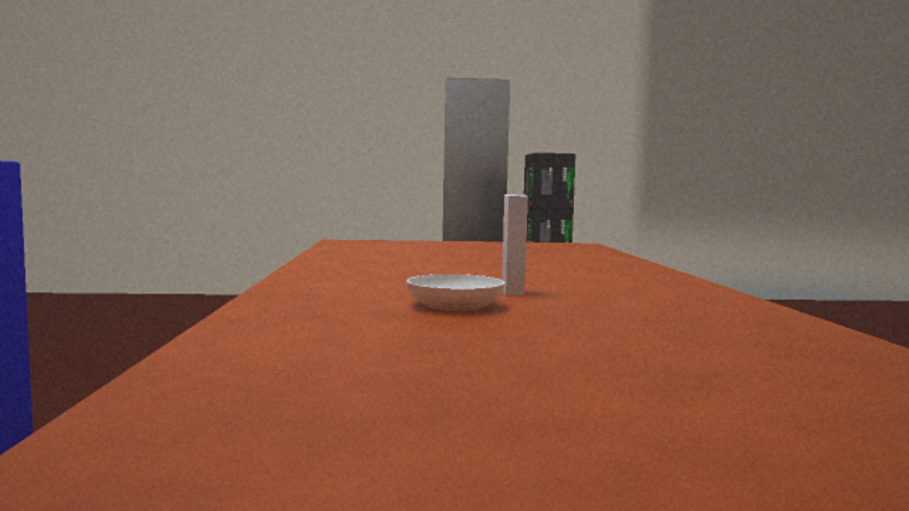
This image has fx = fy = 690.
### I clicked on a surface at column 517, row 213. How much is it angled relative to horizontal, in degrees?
90°.

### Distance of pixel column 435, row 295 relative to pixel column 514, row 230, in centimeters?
14.7 centimetres.

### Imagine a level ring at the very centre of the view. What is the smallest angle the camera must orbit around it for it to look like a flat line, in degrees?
6°.

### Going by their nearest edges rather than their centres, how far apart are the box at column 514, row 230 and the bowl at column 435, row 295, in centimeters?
3.8 centimetres.

